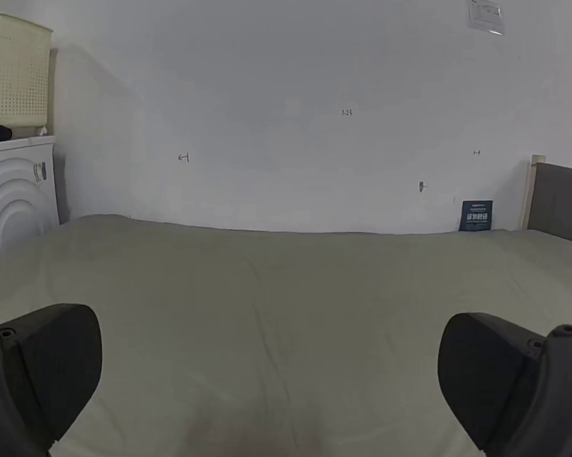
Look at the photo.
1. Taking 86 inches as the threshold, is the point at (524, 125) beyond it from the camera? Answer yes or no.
No.
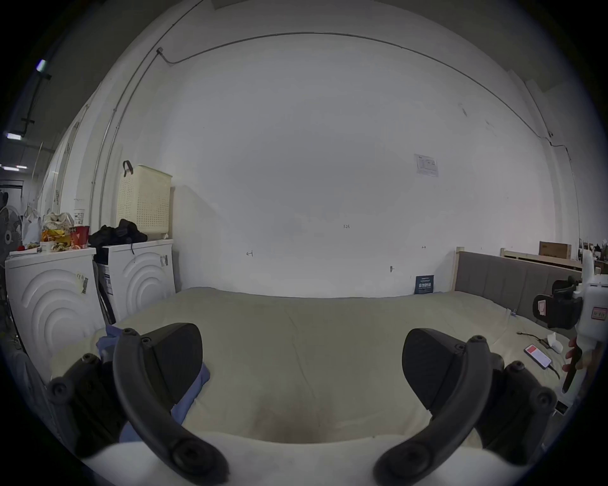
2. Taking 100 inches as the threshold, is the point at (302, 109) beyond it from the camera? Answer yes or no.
No.
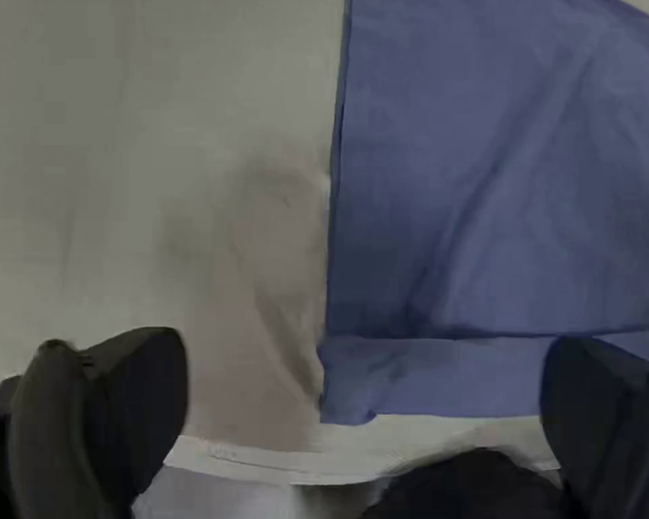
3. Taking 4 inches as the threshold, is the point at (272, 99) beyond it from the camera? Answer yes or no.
Yes.
